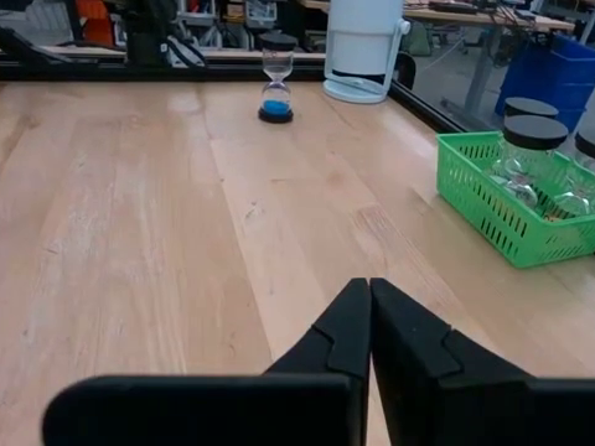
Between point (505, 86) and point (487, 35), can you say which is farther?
point (505, 86)

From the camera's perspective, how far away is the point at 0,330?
0.244 m

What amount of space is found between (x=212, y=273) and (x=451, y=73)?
3760 mm

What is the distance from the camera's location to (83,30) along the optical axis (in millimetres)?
2289

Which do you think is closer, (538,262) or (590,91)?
(538,262)

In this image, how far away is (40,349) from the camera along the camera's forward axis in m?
0.234

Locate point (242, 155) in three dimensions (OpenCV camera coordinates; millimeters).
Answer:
(-59, -73, 441)

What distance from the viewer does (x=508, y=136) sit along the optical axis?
29.6cm

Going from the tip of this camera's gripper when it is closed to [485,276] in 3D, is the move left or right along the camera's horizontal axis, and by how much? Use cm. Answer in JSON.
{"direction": "right", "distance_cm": 12.8}

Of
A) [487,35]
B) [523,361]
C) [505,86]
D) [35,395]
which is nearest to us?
[35,395]

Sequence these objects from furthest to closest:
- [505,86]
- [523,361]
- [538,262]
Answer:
[505,86]
[538,262]
[523,361]

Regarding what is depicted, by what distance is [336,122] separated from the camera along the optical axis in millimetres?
542

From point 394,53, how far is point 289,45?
186mm

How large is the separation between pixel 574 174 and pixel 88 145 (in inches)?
18.22

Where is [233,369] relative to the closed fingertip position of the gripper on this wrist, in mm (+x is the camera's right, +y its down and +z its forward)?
(-55, 64, 121)

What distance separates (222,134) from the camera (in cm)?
48.1

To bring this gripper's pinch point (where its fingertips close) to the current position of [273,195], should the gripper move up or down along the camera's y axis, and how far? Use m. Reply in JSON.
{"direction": "up", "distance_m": 0.045}

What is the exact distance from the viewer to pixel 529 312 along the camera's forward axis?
27.5 centimetres

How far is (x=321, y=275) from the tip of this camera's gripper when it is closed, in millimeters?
189

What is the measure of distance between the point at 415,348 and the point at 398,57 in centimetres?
69.9

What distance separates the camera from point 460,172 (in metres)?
0.354

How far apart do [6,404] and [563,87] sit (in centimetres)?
303.8

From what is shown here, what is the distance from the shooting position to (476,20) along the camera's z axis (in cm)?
219.2

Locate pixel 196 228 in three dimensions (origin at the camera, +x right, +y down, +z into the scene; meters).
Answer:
(-0.081, 0.005, 0.332)

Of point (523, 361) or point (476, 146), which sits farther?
point (476, 146)

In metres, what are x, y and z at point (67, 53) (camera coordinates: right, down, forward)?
(-0.332, -0.246, 0.609)

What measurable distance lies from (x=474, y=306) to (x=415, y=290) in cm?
4.2
